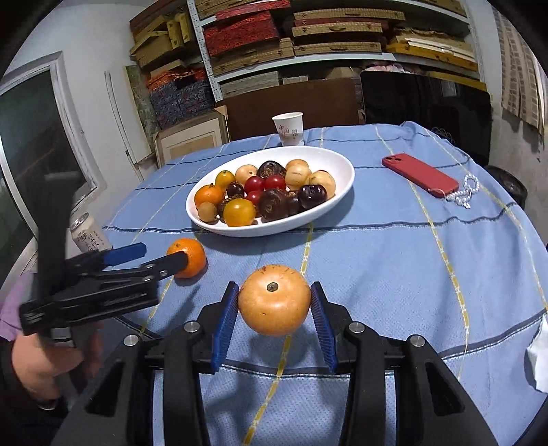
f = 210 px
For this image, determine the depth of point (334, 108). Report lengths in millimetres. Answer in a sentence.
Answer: Looking through the camera, point (334, 108) is about 1064 mm away.
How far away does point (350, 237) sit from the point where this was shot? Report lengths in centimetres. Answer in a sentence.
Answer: From where the picture was taken, point (350, 237) is about 22.6 cm away.
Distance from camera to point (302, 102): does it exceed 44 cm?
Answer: Yes.
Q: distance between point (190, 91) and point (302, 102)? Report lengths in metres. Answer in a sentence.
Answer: The distance of point (190, 91) from point (302, 102) is about 0.829 m.
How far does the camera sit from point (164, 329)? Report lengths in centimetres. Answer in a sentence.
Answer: Seen from the camera, point (164, 329) lies at a depth of 18.0 cm.
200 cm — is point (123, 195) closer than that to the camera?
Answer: Yes.
